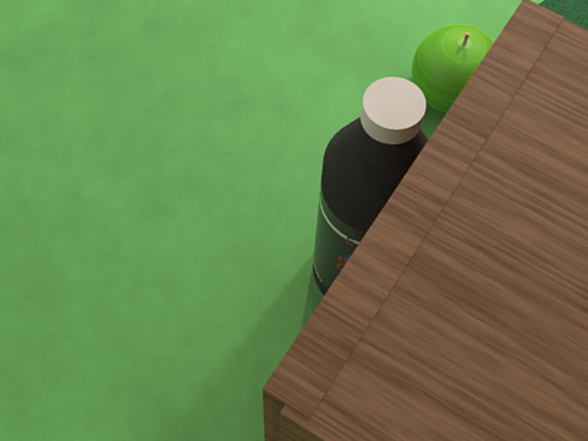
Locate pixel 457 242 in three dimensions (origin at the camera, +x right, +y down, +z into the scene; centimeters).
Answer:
(5.8, 0.8, 31.0)

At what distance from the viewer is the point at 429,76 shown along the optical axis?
611 millimetres

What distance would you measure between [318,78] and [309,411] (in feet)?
1.361

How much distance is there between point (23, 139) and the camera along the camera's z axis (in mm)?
631

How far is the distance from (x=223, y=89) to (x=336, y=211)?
0.710ft

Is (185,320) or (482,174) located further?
(185,320)

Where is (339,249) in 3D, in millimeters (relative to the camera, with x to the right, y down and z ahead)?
(26, 17, 507)

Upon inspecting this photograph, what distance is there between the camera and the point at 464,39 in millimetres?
600

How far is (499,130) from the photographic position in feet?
1.088

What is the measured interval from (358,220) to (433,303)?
170 millimetres

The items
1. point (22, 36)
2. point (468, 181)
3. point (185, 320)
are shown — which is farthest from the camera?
point (22, 36)

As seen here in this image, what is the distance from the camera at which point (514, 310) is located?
29.9 cm

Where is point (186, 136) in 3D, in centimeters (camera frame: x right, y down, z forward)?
(-7.7, -6.0, 63.5)

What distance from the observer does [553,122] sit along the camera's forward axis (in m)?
0.334

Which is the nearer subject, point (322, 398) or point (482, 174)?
point (322, 398)

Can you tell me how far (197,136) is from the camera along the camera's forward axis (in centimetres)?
63.5

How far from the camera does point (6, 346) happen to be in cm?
56.1

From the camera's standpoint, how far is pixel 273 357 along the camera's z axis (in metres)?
0.561

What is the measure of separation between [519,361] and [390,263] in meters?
0.054

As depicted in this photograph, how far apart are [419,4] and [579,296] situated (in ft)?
1.443

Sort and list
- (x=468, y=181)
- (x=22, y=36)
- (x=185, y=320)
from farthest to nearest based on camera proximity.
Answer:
(x=22, y=36) → (x=185, y=320) → (x=468, y=181)

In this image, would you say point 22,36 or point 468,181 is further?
point 22,36

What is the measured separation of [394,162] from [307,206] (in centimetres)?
18.1
